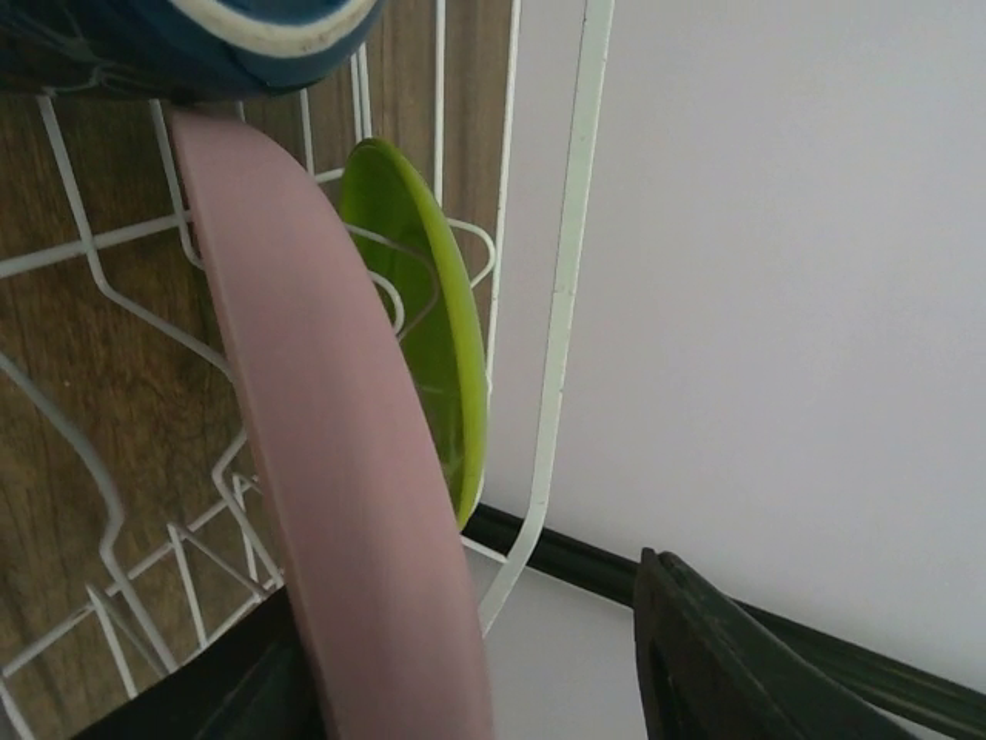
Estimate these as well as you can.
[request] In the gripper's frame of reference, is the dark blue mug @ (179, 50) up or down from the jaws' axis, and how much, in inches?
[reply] Move the gripper 3.0 inches up.
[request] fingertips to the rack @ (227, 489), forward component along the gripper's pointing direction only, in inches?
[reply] About 5.7 inches along the axis.
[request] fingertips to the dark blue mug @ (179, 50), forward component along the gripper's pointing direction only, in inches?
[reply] About 0.8 inches along the axis.
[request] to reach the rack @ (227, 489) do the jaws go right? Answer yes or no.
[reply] No.
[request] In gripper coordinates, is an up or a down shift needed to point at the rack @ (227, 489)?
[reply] It's down.
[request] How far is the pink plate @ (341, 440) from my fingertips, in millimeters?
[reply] Approximately 42 millimeters.
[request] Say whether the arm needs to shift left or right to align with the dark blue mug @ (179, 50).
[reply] Easy: left.
